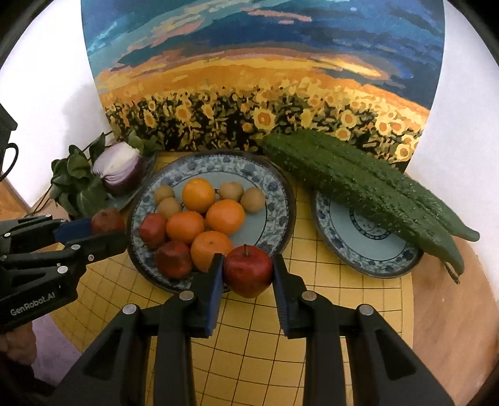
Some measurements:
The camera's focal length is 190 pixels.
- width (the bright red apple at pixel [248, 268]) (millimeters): 30
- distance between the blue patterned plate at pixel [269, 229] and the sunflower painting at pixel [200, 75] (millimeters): 191
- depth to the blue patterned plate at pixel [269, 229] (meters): 0.173
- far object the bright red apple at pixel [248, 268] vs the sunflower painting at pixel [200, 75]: sunflower painting
